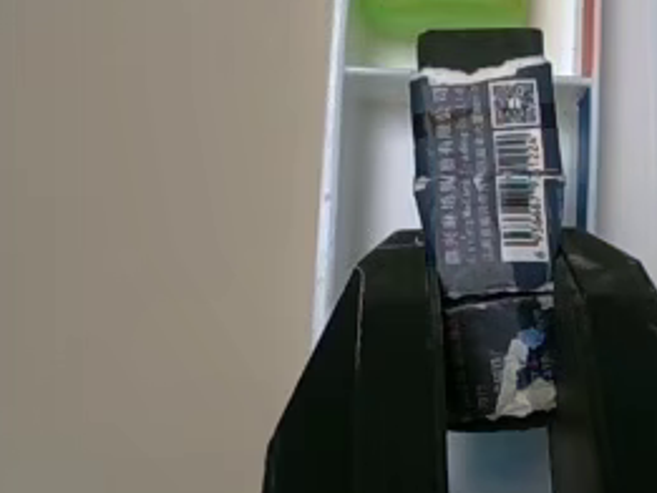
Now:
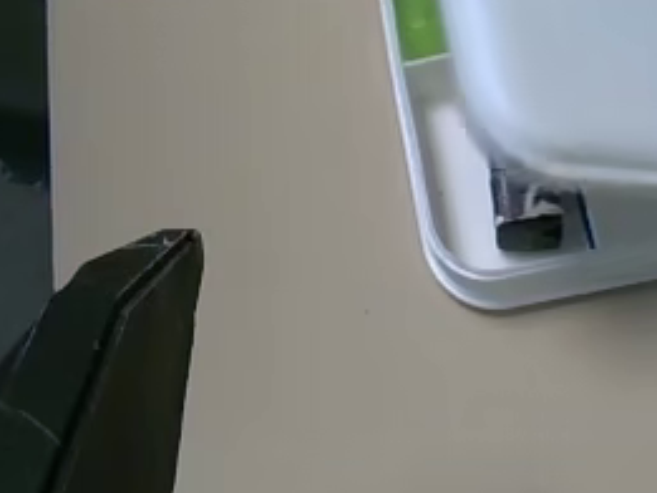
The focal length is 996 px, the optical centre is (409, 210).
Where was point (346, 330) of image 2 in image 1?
out of view
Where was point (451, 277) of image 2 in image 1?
hidden
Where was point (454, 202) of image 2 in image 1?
hidden
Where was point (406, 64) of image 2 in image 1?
[360, 64]
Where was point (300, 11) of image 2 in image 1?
out of view
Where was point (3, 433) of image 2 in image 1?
on the gripper
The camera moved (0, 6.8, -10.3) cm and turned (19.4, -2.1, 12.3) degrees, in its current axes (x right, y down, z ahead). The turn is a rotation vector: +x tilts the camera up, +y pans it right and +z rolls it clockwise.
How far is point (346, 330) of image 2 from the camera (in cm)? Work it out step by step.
Same point in image 1: out of view, so can't triangulate
Depth ≈ 22.6 cm
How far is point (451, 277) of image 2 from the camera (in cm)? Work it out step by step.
Same point in image 1: hidden, so can't triangulate
Depth ≈ 22.4 cm
